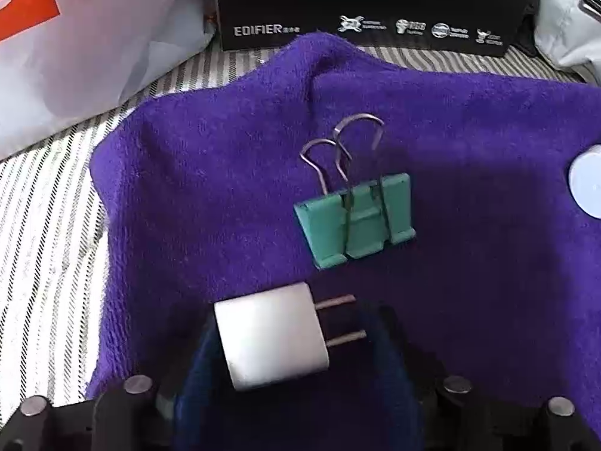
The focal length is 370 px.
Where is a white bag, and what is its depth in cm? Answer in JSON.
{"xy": [19, 3], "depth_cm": 8.7}
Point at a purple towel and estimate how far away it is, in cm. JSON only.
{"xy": [536, 300], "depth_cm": 12.9}
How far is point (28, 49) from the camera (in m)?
0.107
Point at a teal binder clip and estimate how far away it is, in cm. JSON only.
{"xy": [354, 222], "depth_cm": 12.9}
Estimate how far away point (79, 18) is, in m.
0.114
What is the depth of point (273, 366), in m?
0.093
